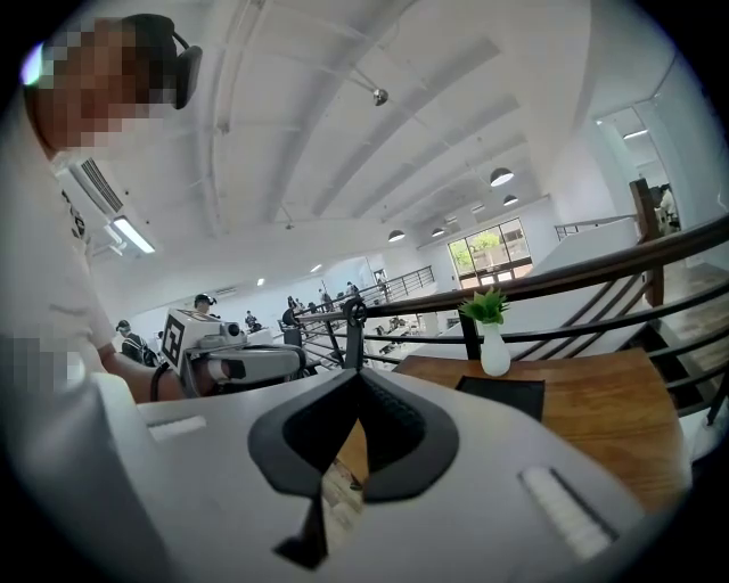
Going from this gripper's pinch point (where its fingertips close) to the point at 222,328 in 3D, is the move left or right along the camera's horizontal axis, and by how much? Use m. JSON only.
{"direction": "left", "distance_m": 0.200}

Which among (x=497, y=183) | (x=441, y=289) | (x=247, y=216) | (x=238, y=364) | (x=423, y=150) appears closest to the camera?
(x=238, y=364)

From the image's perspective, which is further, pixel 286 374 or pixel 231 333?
pixel 231 333

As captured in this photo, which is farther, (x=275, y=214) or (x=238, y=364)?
(x=275, y=214)

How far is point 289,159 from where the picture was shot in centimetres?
267.8

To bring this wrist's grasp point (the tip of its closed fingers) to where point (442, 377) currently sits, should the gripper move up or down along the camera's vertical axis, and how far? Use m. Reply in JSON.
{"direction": "down", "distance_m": 0.317}

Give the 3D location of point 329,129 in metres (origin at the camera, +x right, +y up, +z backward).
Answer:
(-0.530, 2.716, -2.295)

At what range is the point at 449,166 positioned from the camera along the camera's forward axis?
12.543ft

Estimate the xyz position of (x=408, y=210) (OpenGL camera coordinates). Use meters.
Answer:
(1.696, 2.835, -5.785)

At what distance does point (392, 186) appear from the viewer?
4.42 m

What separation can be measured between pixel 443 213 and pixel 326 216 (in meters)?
4.55

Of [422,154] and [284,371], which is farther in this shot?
[422,154]

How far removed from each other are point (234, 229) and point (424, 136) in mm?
5388

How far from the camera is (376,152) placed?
3.13 meters

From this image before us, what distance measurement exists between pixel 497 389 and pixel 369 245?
607.0cm

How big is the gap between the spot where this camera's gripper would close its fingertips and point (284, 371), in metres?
0.10

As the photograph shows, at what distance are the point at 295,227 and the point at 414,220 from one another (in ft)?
15.02

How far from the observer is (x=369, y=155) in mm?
3113

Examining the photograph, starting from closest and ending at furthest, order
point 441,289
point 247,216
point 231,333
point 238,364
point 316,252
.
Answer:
point 238,364 → point 231,333 → point 247,216 → point 316,252 → point 441,289

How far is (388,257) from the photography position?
21.184 ft

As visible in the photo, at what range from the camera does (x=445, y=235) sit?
6385mm

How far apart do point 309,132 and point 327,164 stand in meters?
1.11

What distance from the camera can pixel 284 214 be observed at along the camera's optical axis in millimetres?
4457

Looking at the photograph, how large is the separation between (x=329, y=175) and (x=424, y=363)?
424.6cm

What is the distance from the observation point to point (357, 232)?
19.543 feet

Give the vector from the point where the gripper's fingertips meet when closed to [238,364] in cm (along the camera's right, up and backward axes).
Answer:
(-11.9, -2.6, -4.2)

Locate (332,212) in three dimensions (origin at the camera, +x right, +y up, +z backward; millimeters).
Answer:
(-934, 2470, -5269)
